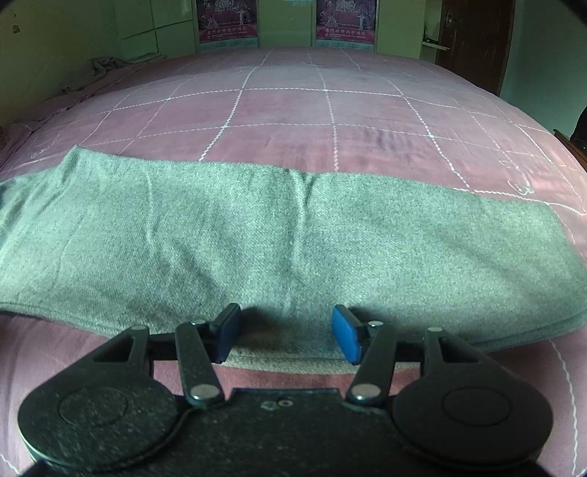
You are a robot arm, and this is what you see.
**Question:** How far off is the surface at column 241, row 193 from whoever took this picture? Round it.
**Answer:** About 21 centimeters.

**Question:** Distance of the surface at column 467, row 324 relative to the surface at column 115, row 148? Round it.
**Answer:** About 46 centimeters.

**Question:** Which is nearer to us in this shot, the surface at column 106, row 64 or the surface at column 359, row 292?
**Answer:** The surface at column 359, row 292.

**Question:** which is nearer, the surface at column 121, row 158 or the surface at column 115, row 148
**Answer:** The surface at column 121, row 158.

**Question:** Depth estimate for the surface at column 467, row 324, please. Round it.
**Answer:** About 14 centimeters.

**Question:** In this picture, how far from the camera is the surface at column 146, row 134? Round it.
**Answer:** About 34 centimeters.

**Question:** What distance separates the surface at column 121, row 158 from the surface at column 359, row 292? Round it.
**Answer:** About 29 centimeters.

